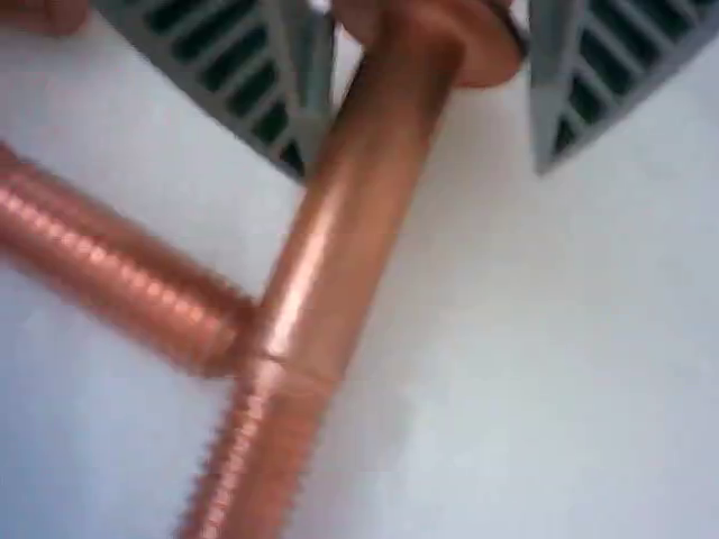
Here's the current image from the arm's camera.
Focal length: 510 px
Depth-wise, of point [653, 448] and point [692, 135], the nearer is point [692, 135].
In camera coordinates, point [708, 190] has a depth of 4.6 inches.
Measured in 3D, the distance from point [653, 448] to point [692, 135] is 3.4 inches.
